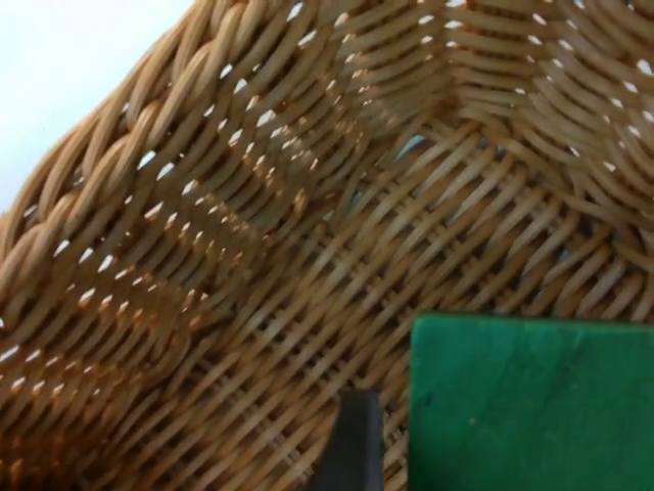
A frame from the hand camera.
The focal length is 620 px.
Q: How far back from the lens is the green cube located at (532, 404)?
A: 10.7 cm.
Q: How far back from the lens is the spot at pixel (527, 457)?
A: 10.6 cm.
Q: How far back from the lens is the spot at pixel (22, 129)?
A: 19.6 cm.
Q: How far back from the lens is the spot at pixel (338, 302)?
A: 16.5 cm.
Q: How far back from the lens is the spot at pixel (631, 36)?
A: 11.7 cm.
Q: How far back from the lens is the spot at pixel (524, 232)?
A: 15.7 cm.
